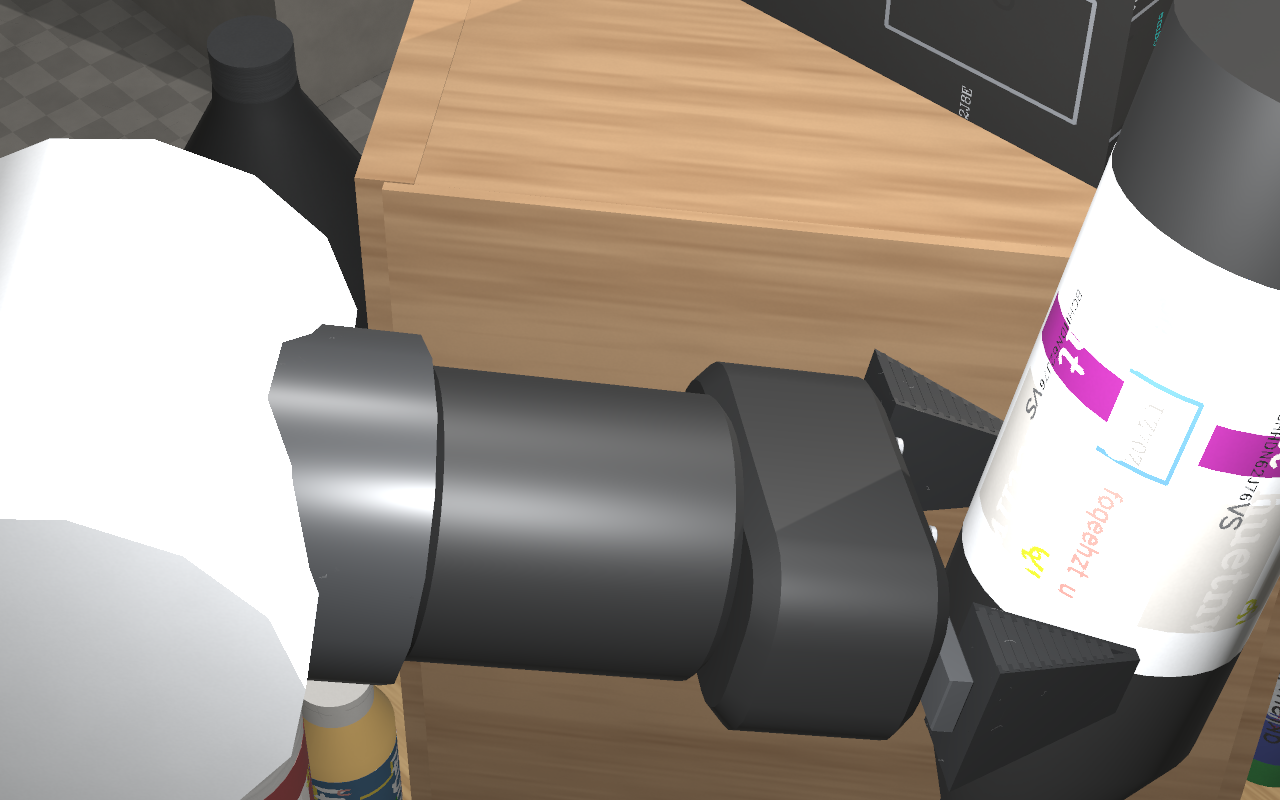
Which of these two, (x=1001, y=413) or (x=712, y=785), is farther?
(x=712, y=785)

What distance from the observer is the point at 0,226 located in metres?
0.551

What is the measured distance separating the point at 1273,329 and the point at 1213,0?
0.245 ft

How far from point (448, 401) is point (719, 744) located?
37.5 cm

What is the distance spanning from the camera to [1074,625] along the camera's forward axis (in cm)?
59.5

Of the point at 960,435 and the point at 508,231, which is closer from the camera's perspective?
the point at 960,435

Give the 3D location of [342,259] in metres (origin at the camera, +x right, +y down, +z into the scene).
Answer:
(-0.108, -0.051, 0.903)

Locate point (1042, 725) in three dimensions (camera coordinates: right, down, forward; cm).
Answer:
(9.4, 7.6, 58.3)

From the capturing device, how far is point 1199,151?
1.749 ft

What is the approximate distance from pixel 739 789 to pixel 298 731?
17.4 centimetres

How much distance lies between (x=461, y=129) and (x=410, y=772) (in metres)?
0.298

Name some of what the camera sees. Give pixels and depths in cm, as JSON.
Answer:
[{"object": "bottle", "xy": [351, 742], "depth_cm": 95.2}]

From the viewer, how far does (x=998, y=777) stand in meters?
0.632

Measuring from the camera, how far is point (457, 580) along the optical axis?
1.817 ft

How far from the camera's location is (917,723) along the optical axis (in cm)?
88.4

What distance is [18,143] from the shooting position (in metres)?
2.705

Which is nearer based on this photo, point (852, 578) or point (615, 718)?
point (852, 578)

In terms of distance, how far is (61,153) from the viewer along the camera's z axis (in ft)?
1.851
